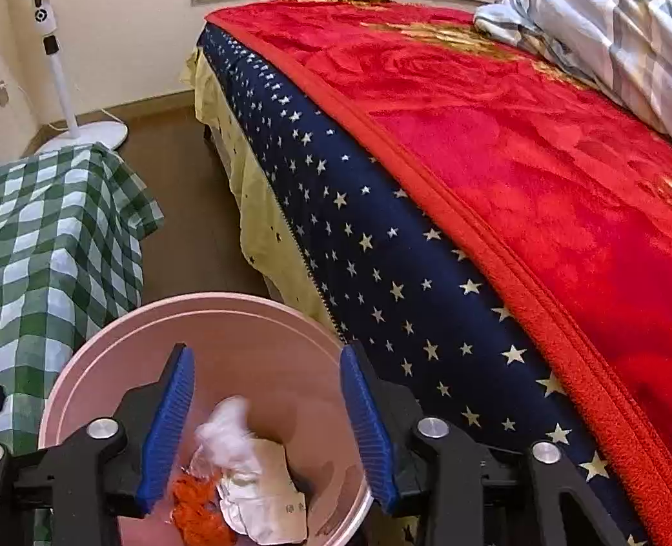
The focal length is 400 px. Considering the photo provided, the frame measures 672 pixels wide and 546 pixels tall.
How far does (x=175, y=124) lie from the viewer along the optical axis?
1.38 m

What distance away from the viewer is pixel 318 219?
30.4 centimetres

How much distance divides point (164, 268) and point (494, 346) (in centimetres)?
82.4

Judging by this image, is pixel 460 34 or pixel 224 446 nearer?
pixel 224 446

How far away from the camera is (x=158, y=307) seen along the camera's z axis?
31.2 centimetres

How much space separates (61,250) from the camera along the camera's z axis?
0.33m

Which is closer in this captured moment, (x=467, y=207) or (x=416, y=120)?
(x=467, y=207)

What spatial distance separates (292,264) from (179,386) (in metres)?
0.30

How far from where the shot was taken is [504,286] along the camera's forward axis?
6.61 inches

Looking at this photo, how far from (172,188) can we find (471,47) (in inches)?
35.22

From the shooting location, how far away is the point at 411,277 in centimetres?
20.8

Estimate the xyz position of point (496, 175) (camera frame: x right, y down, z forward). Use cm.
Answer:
(10.0, -5.8, 22.4)

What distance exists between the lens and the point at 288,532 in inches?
14.20

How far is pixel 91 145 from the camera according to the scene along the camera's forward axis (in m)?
0.49

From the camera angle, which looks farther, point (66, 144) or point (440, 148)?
point (66, 144)

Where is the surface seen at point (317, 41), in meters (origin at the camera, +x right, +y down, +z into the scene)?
(-0.013, -0.302, 0.459)

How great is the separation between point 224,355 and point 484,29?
2.563 ft

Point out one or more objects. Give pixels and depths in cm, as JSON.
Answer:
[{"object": "creased wrapper", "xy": [266, 506], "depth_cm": 37.0}, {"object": "pink bin", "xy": [112, 370], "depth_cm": 29.1}]
